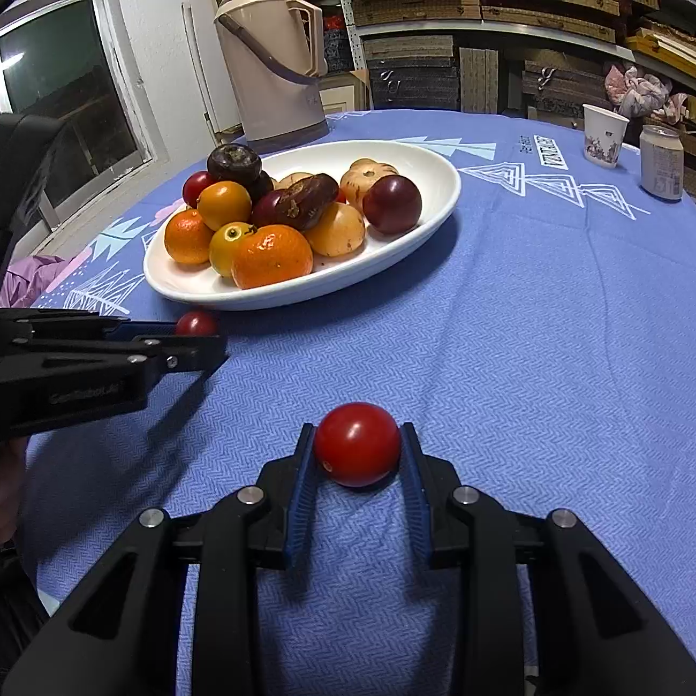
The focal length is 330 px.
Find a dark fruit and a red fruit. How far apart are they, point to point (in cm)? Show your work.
Dark fruit: pixel (392, 201), depth ~ 18.6 cm
Red fruit: pixel (356, 440), depth ~ 10.3 cm
Offset in the image plane ~ 12.3 cm
Depth offset = 18.6 - 10.3 = 8.3 cm
Total distance = sqrt(offset in the image plane**2 + depth offset**2) = sqrt(12.3**2 + 8.3**2) = 14.8 cm
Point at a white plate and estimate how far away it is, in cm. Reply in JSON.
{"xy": [434, 175], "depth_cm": 23.5}
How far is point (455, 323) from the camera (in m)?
0.165
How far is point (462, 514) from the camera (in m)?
0.071
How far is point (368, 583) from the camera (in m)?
0.093
